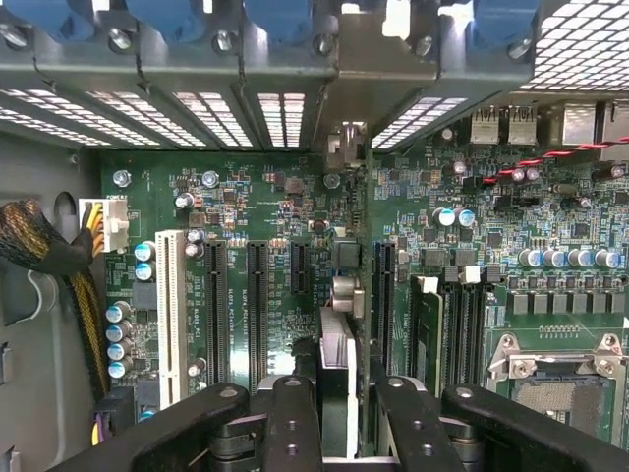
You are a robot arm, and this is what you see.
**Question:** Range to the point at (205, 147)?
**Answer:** It's 17.7cm away.

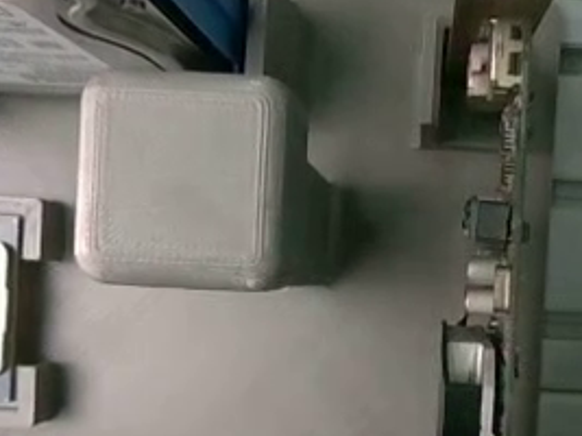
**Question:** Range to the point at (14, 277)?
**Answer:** It's 25.5cm away.

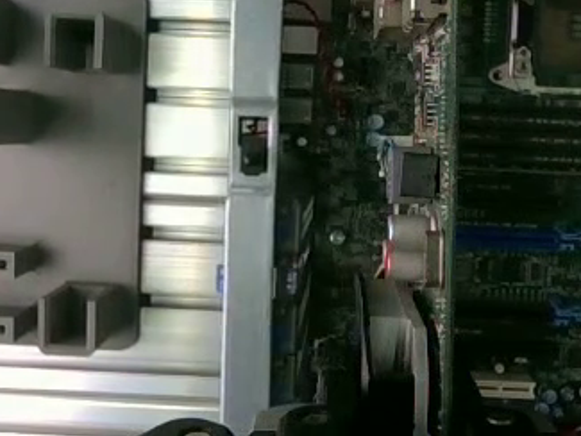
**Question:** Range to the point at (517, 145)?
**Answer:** It's 36.8cm away.

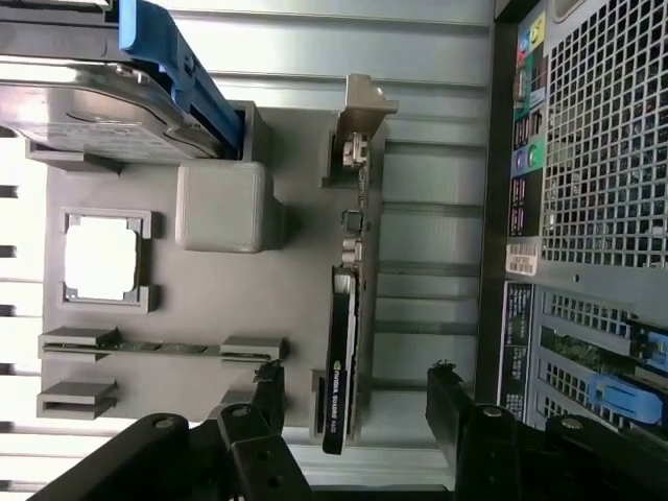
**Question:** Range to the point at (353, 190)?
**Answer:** It's 26.6cm away.

